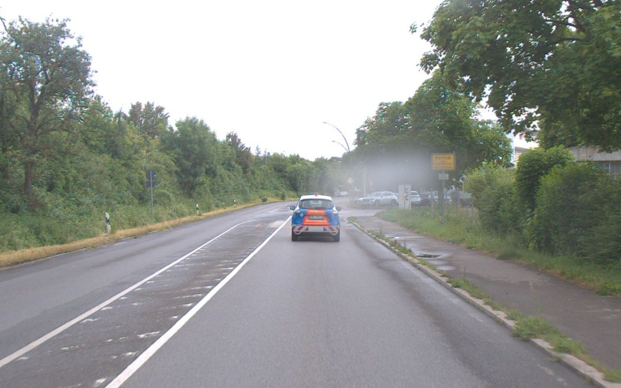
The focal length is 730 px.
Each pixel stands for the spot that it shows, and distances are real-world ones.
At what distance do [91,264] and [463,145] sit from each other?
39467 mm

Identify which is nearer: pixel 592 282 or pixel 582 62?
pixel 592 282

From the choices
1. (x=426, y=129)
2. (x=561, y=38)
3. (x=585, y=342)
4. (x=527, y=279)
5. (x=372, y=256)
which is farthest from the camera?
(x=426, y=129)

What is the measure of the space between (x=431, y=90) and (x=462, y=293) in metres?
45.1

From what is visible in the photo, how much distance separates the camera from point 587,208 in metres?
15.6

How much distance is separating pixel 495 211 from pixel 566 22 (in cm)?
907

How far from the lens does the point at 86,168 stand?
4054 centimetres

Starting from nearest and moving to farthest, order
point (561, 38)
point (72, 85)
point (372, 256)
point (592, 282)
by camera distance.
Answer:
1. point (592, 282)
2. point (561, 38)
3. point (372, 256)
4. point (72, 85)

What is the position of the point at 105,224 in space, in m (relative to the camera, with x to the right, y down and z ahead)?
(-9.85, 1.40, 35.36)

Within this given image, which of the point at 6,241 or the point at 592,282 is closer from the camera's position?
the point at 592,282

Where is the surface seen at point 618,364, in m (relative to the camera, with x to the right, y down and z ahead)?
(2.78, 1.47, 6.48)

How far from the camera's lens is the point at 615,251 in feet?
45.9

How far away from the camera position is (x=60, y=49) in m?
27.4

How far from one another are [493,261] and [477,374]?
34.2ft

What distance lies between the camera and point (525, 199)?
793 inches

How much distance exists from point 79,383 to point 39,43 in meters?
24.0

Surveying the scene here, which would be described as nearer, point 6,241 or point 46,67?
point 6,241

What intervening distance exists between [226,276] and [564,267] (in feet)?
21.2

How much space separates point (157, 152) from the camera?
75889mm

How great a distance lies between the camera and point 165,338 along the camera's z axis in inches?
313

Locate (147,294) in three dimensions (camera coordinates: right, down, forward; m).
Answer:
(-2.60, 1.54, 11.71)

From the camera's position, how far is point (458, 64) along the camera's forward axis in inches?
549

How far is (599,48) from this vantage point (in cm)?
1224
